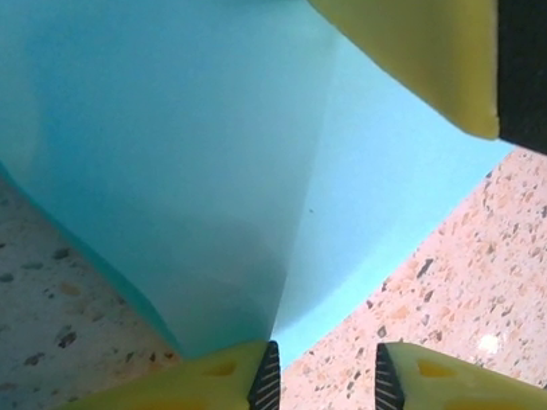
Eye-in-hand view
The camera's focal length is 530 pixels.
(1) Estimate the distance between the camera and the paper near (160, 97). Use a full sentence.
Solution: The distance between the camera and the paper near (160, 97) comes out to 2.9 in.
(2) Please identify which of pixel (367, 92) and pixel (14, 11) is nearest the camera. Use a full sentence.
Solution: Comparing pixel (367, 92) with pixel (14, 11), the nearer to the camera is pixel (14, 11).
(3) Is pixel (378, 261) farther from the camera than pixel (304, 66), or is it the other way around? Use a full sentence.
Solution: Out of pixel (378, 261) and pixel (304, 66), the one further from the camera is pixel (378, 261).
(4) Kindly provide the distance between the paper near (160, 97) and pixel (511, 242). Use a full sentence.
Solution: In the real scene, the paper near (160, 97) and pixel (511, 242) are separated by 4.2 in, point to point.
(5) What is the depth separation between pixel (16, 211) and pixel (511, 242), the farther of the two? Use a full sentence.
Solution: In this image, pixel (511, 242) is behind pixel (16, 211) by roughly 2.7 in.
(6) Camera-to-pixel (249, 366) range? Use a full sentence.
Solution: The distance from the camera to pixel (249, 366) is 3.2 in.
